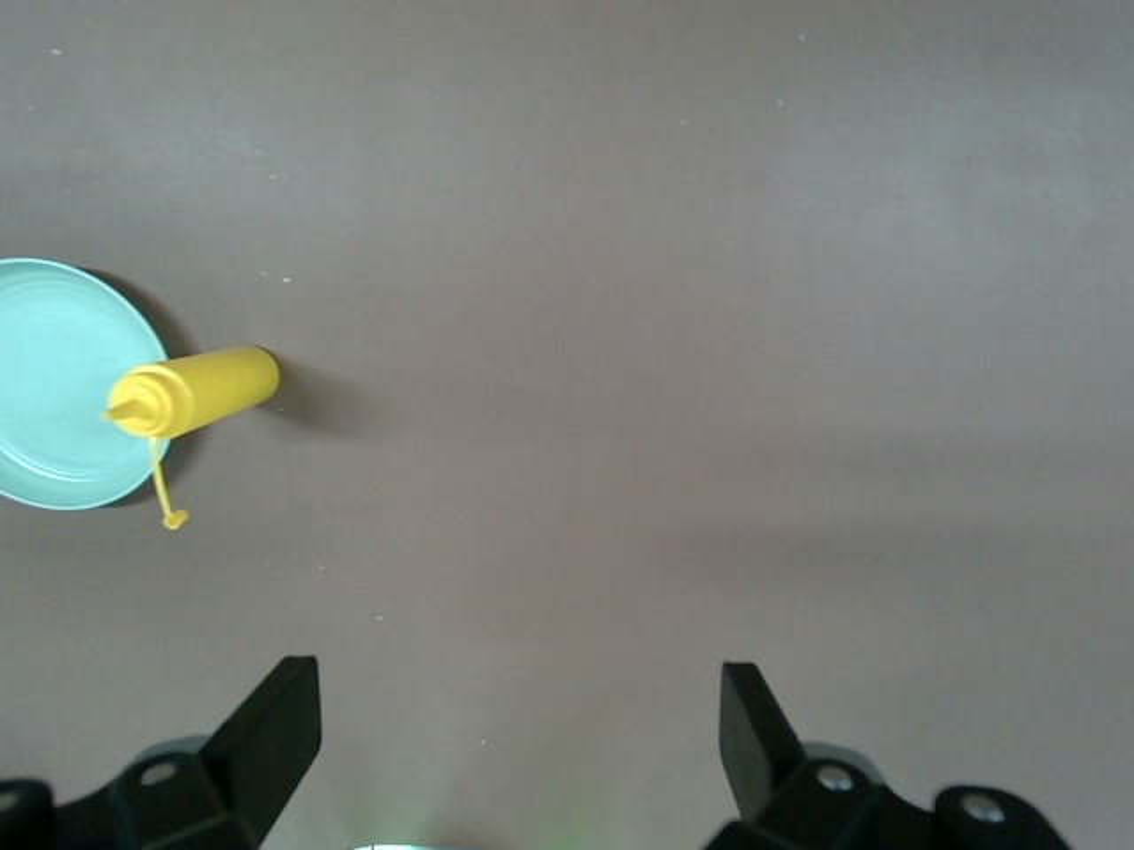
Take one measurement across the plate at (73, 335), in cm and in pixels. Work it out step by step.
Physical size ≈ 19.0 cm
Edge pixels: (83, 271), (83, 509)
Apparent size = 509 - 271 = 238 px
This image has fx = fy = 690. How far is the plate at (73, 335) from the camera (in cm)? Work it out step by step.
Depth = focal length × physical size / apparent size = 690 × 19.0 / 238 = 55.1 cm
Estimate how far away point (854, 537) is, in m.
0.581
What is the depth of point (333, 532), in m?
0.582
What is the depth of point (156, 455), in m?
0.506
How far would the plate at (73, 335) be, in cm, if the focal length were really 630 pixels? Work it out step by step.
Depth = focal length × physical size / apparent size = 630 × 19.0 / 238 = 50.3 cm
